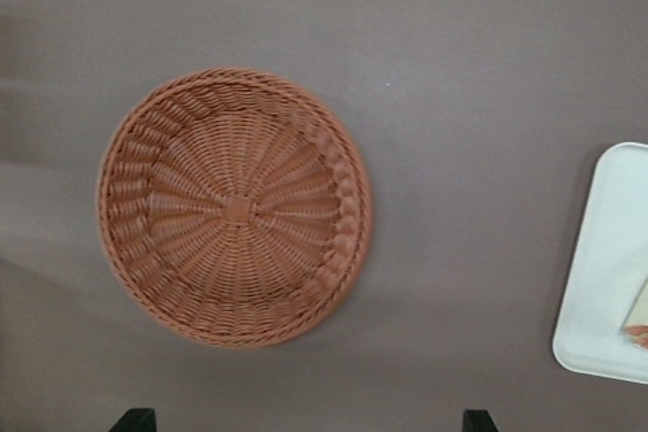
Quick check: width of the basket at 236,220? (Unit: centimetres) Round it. 29 centimetres.
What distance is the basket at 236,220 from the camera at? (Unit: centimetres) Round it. 59 centimetres.
